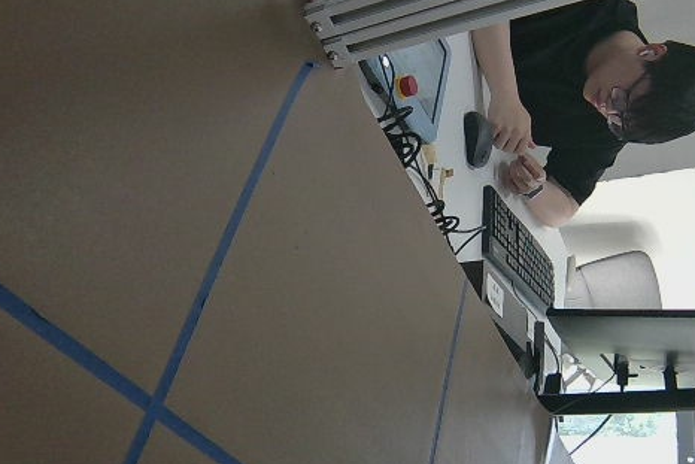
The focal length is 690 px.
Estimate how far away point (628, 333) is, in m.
1.131
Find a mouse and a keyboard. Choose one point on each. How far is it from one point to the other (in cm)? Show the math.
Mouse: at (479, 130), depth ~ 126.8 cm
Keyboard: at (509, 243), depth ~ 139.0 cm
Difference in the image plane ~ 21.8 cm
Depth difference = 139.0 - 126.8 = 12.2 cm
Distance = sqrt(difference in the image plane**2 + depth difference**2) = sqrt(21.8**2 + 12.2**2) = 25.0 cm
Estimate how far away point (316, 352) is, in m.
0.594
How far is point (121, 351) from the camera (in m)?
0.412
